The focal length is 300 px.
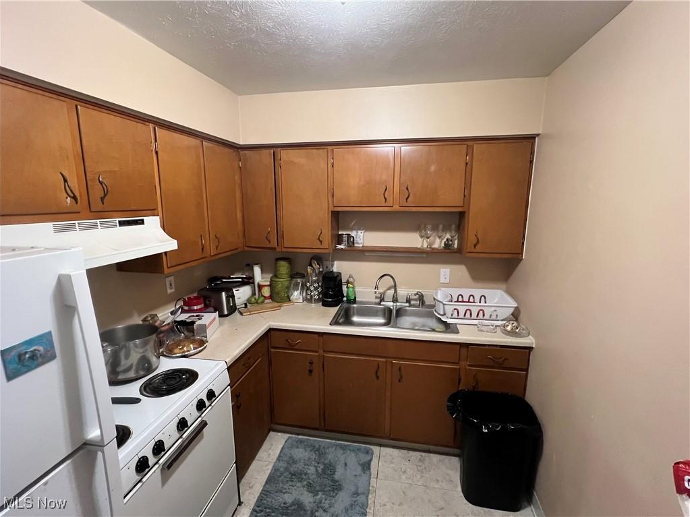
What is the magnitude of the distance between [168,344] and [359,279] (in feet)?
4.87

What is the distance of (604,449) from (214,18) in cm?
240

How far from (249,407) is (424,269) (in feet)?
5.35

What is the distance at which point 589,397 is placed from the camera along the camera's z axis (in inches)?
50.8

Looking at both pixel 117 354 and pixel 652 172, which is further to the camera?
pixel 117 354

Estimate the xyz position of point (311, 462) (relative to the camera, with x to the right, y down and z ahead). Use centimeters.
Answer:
(-23, 138, 203)

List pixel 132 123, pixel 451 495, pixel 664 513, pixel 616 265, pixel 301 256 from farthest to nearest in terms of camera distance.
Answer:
pixel 301 256
pixel 451 495
pixel 132 123
pixel 616 265
pixel 664 513

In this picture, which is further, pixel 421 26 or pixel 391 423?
pixel 391 423

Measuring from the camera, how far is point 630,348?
1.07 meters

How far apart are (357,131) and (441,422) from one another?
2093 mm

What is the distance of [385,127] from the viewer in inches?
81.4

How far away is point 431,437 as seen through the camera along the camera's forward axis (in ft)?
6.82

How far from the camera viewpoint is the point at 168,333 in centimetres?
176

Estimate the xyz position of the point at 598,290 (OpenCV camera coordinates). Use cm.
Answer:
(106, 14, 126)

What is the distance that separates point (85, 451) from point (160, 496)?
1.66 ft

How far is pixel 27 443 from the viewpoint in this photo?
659mm

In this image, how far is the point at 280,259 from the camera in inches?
103

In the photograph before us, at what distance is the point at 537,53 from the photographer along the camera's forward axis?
61.6 inches

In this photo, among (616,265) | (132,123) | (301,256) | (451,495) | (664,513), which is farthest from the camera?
(301,256)

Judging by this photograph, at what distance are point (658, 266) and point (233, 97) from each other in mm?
2482

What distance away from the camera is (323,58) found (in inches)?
65.2

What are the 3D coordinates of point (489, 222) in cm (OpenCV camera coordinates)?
(99, -25, 207)

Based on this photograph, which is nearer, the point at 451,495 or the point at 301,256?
the point at 451,495
